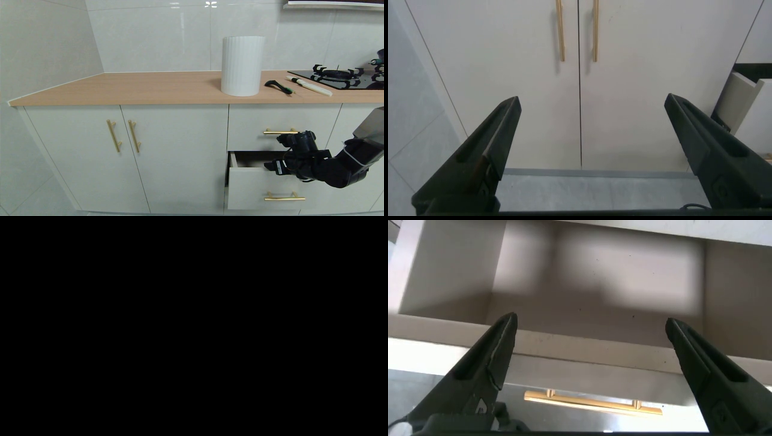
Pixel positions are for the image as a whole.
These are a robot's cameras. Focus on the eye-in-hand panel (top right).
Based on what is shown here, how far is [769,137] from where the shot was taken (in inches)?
20.53

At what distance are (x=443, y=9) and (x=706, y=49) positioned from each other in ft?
1.988

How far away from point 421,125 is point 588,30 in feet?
1.629

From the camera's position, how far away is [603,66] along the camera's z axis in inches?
19.35

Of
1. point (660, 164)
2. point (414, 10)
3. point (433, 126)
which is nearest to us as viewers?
point (414, 10)

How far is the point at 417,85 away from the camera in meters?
0.498

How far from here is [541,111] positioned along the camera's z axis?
1.901ft

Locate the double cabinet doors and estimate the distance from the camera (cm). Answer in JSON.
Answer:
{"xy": [580, 71], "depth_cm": 50.2}

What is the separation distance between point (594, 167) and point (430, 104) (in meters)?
0.547

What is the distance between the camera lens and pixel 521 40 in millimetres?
461

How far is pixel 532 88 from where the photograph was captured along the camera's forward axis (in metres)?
0.535

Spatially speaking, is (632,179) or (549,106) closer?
(549,106)

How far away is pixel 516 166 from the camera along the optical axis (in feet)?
2.375

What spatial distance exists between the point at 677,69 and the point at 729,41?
12.0 centimetres

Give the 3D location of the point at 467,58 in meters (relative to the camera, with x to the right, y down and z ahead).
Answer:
(-0.282, -0.132, 0.491)

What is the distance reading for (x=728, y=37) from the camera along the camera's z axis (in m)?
0.439

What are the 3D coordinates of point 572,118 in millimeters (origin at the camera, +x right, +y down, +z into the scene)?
(-20, 26, 590)

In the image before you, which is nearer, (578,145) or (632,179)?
(578,145)
